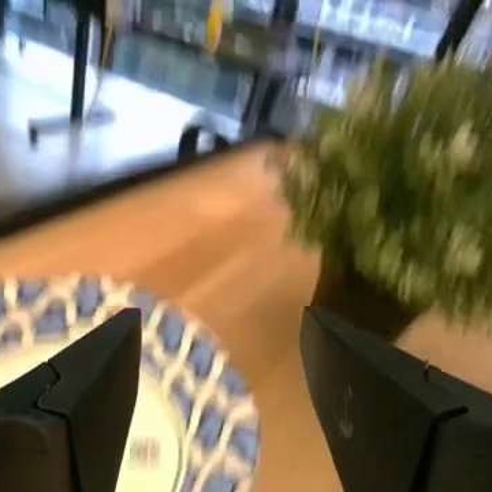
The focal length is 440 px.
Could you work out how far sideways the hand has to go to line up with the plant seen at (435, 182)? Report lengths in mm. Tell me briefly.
Close to 119 mm to the right.
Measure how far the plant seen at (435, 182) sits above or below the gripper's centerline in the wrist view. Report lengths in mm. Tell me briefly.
Estimate: 11 mm up.
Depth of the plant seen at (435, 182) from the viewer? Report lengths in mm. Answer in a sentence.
It's 227 mm away.
